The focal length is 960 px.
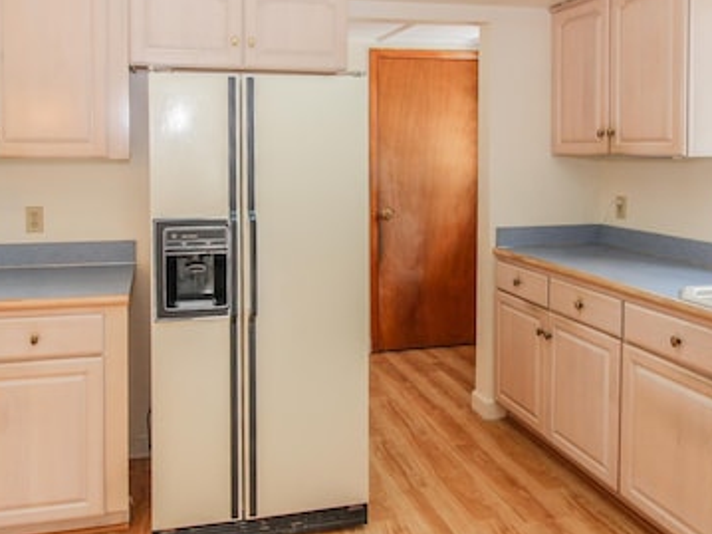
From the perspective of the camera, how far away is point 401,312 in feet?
21.4

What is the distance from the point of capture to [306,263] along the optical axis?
3.34 m

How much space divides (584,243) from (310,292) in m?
1.82

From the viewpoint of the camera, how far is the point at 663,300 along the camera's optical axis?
118 inches

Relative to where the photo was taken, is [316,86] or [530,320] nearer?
[316,86]

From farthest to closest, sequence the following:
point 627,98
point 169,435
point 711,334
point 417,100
point 417,100, point 627,98, point 169,435, point 711,334

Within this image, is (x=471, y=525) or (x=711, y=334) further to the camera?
(x=471, y=525)

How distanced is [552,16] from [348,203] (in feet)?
5.90

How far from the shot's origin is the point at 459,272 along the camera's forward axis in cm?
655

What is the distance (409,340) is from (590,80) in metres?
2.80

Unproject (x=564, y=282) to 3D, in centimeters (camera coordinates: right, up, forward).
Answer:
(84, -6, 383)

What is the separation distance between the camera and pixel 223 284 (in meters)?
3.27

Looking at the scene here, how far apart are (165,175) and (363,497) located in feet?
4.32

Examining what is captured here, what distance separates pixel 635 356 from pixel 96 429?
1.87 m

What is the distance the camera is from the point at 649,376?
3.11 meters

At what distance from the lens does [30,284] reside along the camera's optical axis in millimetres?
3540

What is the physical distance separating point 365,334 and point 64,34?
1549mm

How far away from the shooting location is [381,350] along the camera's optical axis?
650cm

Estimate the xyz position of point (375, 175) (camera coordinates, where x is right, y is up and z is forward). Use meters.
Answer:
(0.14, 0.60, 6.39)

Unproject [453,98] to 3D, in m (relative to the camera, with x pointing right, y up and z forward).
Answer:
(0.65, 1.12, 6.41)

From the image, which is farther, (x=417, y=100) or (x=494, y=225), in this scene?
(x=417, y=100)

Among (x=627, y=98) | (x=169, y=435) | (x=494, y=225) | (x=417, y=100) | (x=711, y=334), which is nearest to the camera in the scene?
(x=711, y=334)

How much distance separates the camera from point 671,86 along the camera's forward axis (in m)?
3.53
